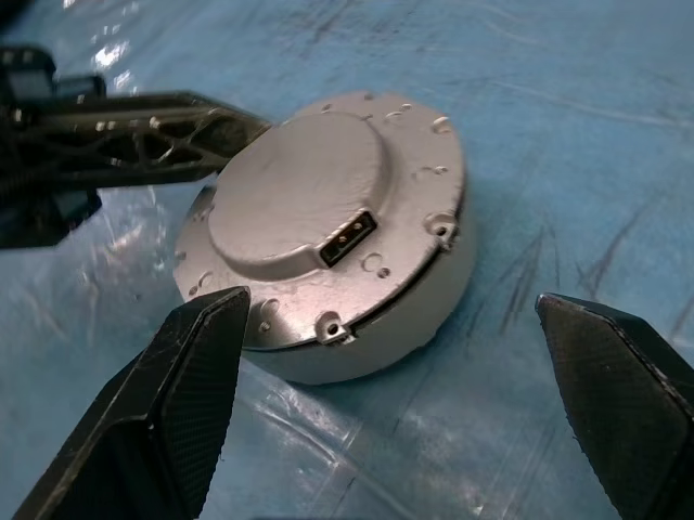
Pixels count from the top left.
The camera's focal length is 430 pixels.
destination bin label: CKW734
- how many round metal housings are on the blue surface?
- there's just one.
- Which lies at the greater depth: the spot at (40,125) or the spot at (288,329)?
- the spot at (40,125)
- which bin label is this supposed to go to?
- it should go to the bin labelled CKW734.
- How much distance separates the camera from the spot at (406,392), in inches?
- 4.9 inches
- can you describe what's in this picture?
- a round silver metal housing sits on a scuffed blue surface, with black gripper fingers at the bottom corners and another dark robotic-looking arm reaching in from the left.
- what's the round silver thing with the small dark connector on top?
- it looks like a metal motor or actuator housing.
